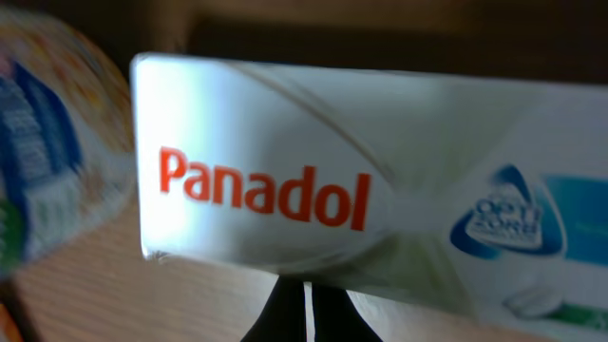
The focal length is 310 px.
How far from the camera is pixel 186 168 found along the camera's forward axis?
74 mm

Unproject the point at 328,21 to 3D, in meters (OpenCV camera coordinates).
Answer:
(0.007, -0.038, 0.079)

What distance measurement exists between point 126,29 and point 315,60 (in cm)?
5.8

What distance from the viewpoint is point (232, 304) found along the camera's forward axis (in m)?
0.111

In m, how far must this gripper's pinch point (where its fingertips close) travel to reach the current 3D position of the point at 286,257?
0.026

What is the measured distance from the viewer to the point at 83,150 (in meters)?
0.074

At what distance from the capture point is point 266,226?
0.073 m

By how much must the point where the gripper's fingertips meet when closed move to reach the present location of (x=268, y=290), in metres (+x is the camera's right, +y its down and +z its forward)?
(-0.011, 0.007, 0.011)

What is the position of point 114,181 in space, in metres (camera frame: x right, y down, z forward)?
(-0.053, 0.004, 0.088)

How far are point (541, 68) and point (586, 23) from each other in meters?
0.012

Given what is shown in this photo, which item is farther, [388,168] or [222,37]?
[222,37]

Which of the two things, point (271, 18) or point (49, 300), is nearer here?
point (271, 18)

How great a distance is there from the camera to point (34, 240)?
7.0 cm

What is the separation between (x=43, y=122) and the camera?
0.065 metres

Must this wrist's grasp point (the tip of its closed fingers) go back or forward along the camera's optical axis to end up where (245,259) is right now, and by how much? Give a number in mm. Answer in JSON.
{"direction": "back", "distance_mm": 19}

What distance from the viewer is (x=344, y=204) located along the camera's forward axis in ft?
0.221

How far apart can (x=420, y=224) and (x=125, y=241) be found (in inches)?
4.09

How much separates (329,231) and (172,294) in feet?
0.261

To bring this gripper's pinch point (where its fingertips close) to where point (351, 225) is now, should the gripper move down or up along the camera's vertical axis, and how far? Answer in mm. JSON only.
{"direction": "up", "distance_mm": 22}

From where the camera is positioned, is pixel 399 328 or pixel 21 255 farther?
pixel 399 328

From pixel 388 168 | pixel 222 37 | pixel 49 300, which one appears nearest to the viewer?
pixel 388 168

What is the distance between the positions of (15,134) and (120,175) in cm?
3.0

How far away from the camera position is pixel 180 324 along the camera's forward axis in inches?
4.70

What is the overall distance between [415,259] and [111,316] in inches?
4.99

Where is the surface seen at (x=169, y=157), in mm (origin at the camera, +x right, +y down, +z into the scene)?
(-32, -3, 74)

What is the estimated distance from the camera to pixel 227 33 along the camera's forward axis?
0.085 meters

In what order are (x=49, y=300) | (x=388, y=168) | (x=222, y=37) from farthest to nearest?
(x=49, y=300), (x=222, y=37), (x=388, y=168)
